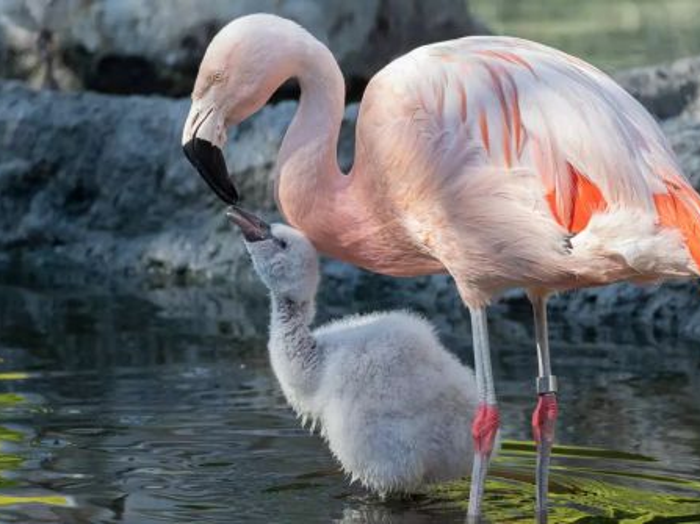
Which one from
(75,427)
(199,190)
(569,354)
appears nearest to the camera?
(75,427)

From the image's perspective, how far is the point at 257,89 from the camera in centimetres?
873

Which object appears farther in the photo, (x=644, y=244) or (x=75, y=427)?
(x=75, y=427)

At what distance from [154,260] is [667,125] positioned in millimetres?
2238

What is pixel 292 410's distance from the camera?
34.3 ft

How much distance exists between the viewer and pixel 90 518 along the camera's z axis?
8.11m

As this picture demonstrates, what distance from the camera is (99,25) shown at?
52.9 feet

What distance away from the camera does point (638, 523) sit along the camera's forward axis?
26.6 ft

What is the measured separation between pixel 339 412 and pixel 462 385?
433 millimetres

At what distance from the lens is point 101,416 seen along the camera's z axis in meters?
10.2

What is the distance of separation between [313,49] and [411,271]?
610 millimetres

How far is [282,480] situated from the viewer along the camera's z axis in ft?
29.1

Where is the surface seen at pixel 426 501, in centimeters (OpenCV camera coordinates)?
(18, 57, 884)

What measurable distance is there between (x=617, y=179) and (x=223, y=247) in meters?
6.71

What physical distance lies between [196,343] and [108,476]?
3.40 meters

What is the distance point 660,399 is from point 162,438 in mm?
1693

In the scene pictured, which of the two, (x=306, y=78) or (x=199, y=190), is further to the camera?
(x=199, y=190)

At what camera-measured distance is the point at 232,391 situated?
429 inches

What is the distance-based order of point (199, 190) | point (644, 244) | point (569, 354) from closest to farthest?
1. point (644, 244)
2. point (569, 354)
3. point (199, 190)

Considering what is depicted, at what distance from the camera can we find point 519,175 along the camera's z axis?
804cm

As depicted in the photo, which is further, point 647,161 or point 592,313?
point 592,313

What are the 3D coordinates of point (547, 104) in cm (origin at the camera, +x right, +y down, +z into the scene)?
(43, -35, 808)

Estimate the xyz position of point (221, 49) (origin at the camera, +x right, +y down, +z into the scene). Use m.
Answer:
(-0.30, -0.50, 8.66)
